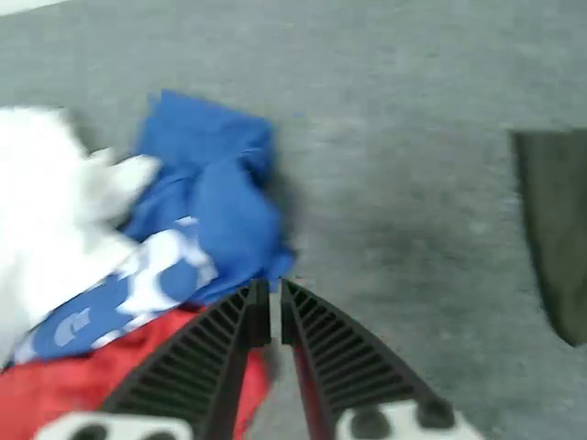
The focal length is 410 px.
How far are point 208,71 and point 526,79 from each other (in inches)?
10.47

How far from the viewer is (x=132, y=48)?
1.276 feet

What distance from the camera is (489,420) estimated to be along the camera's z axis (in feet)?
0.851

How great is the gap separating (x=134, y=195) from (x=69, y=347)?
11.1 cm

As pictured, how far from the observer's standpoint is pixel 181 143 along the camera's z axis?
336 mm

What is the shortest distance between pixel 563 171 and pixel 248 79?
10.24 inches

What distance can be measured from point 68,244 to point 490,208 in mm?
289

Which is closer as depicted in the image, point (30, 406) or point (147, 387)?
point (147, 387)

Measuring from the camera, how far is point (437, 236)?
11.79 inches

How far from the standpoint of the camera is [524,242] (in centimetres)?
29.2

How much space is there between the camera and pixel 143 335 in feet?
0.890

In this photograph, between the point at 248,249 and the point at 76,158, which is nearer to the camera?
the point at 248,249

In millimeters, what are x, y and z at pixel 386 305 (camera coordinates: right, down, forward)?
(66, 59, 288)

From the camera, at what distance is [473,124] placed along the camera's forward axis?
325 mm

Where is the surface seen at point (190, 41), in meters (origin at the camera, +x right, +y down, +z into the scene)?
(-0.094, -0.166, 0.384)

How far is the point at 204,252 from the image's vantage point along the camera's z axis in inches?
9.96

